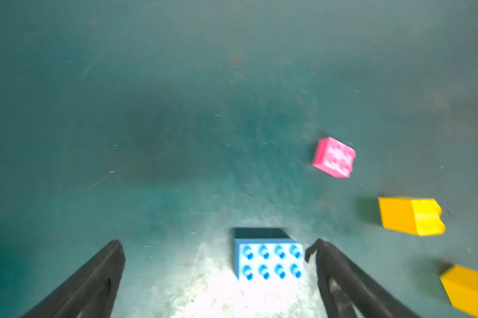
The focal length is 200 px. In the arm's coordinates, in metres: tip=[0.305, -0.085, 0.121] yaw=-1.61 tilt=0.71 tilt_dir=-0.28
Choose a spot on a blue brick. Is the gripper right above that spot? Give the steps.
Blue brick: at (269, 259)
Going straight down, the gripper lands at: (197, 220)
Gap right in the picture ~ 0.065 m
Gap up in the picture ~ -0.031 m
Picture right, in the arm's axes = (cos(yaw), sin(yaw)) = (cos(-1.61), sin(-1.61)) = (-0.039, -0.999)
Picture up, in the arm's axes = (-sin(yaw), cos(yaw)) = (0.999, -0.039)
Move = gap right * picture right + gap up * picture up = 0.065 * (-0.039, -0.999) + (-0.031) * (0.999, -0.039) = (-0.034, -0.064) m
Goal = tip + move = (0.305, -0.085) + (-0.034, -0.064) = (0.271, -0.149) m
Length of the move = sqrt((-0.034)**2 + (-0.064)**2) = 0.072 m
Lined up (within 0.02 m)? 0.072 >= 0.02, so no
